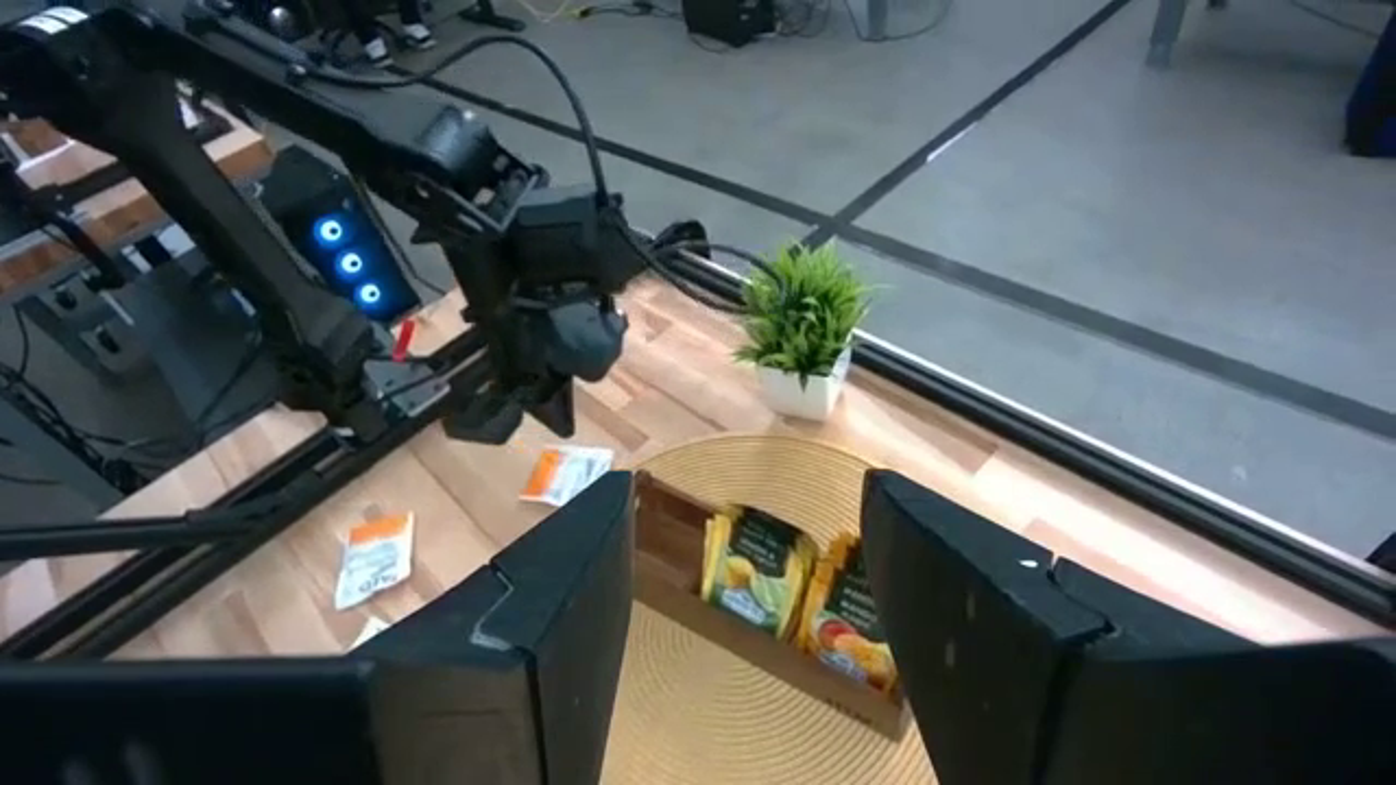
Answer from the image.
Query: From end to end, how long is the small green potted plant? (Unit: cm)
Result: 14.7 centimetres
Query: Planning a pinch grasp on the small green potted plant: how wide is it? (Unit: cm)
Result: 9.0 centimetres
